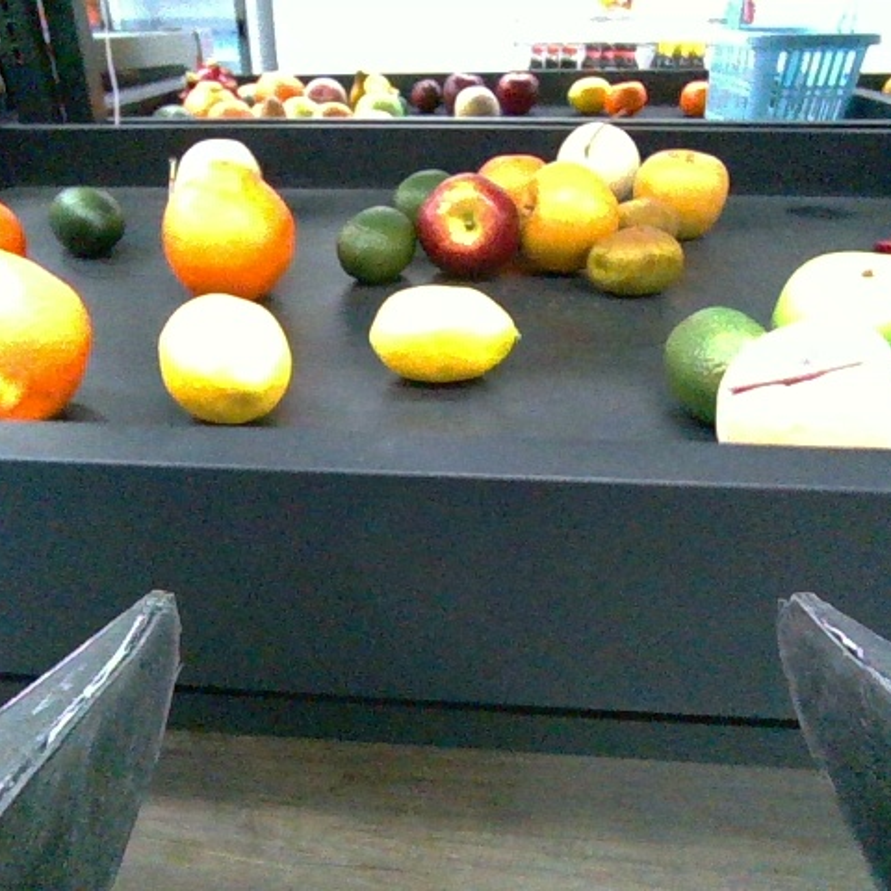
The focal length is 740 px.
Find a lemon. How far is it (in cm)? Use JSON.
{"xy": [223, 351], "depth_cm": 36.0}
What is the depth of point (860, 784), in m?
0.084
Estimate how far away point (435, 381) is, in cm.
43.2
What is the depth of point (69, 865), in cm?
7.4
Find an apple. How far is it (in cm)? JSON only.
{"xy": [468, 221], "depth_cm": 56.9}
